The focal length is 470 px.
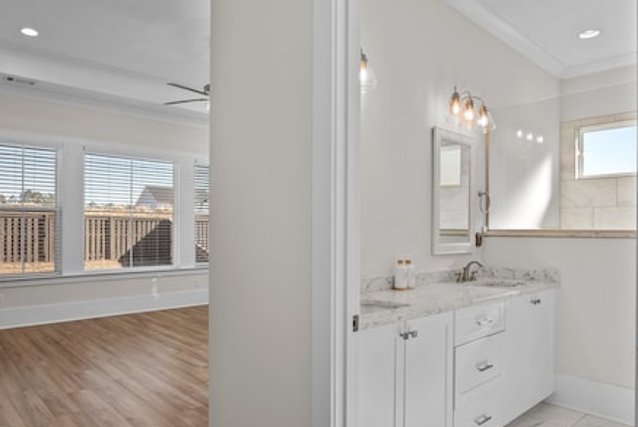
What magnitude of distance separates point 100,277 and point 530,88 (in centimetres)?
542

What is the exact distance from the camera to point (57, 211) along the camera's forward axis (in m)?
5.60

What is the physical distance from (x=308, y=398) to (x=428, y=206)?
2005 millimetres

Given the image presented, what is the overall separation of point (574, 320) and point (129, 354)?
12.1ft

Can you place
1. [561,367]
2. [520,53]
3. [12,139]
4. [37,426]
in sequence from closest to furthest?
[37,426]
[561,367]
[520,53]
[12,139]

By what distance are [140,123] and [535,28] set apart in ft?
16.0

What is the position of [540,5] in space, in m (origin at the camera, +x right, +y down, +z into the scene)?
(1.67, -1.58, 3.75)

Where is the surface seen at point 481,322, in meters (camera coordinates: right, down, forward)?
(0.83, 0.57, 2.49)

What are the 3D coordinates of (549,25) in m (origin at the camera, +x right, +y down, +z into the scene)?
(1.89, -1.55, 4.08)

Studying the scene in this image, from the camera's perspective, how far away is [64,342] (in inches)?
180

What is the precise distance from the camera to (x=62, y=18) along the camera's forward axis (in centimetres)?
397

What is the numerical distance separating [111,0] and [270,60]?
8.97 ft

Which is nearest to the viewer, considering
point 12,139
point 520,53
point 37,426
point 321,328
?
point 321,328

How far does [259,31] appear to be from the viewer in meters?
1.78

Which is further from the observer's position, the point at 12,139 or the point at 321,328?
the point at 12,139

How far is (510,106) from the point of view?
3.96m

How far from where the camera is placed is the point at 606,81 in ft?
15.8

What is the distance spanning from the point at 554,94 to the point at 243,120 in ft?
13.4

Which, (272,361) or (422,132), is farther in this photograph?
(422,132)

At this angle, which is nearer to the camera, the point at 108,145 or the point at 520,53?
the point at 520,53

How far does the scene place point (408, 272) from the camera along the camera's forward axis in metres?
2.89

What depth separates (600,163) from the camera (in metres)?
4.24

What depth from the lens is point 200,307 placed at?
22.3 ft
